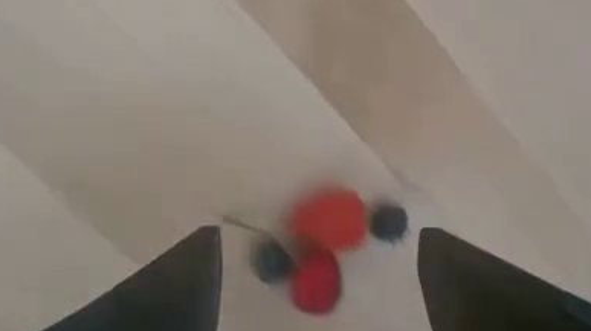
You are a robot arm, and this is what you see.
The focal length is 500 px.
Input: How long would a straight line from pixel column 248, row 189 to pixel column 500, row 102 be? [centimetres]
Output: Roughly 10.9 cm.
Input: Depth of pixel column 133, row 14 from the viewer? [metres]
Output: Roughly 0.172 m.
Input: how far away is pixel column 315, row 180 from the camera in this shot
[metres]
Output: Roughly 0.192 m.
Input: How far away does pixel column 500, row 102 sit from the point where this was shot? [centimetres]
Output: Roughly 20.4 cm.
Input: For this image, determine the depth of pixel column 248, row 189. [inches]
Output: Roughly 7.4 in.
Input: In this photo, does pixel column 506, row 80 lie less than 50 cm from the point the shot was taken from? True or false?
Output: True.
